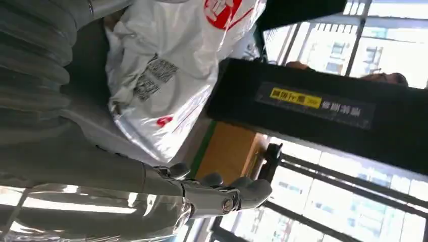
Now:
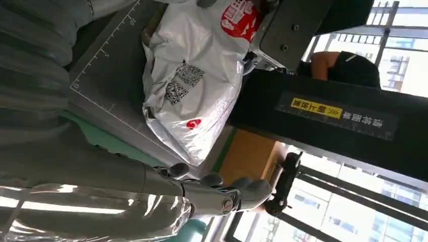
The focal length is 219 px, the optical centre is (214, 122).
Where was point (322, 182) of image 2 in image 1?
[304, 169]
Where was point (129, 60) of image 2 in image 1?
[87, 50]
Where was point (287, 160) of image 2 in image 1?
[269, 150]
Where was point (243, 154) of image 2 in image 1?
[224, 147]
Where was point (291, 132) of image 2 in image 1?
[272, 123]
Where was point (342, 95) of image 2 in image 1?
[321, 84]
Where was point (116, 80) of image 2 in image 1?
[72, 73]
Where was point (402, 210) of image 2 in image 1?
[376, 191]
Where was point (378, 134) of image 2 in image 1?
[356, 123]
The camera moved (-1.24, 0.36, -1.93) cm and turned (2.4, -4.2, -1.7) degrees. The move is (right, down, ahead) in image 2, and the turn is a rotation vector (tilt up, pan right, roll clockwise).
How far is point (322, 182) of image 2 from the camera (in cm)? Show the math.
Match in image 1: (304, 169)
Lens distortion: small
With the camera's turn undone = (304, 169) rotated by (-2.4, 4.2, 1.7) degrees = (323, 183)
Disparity in x = 323 − 322 = 1 px, too small to triangulate
Depth ≈ 267.5 cm
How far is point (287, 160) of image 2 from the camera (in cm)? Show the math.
Match in image 1: (269, 150)
Lens distortion: small
With the camera's turn undone = (269, 150) rotated by (-2.4, 4.2, 1.7) degrees = (286, 162)
Disparity in y = 162 − 160 = 2 px, too small to triangulate
Depth ≈ 59.1 cm
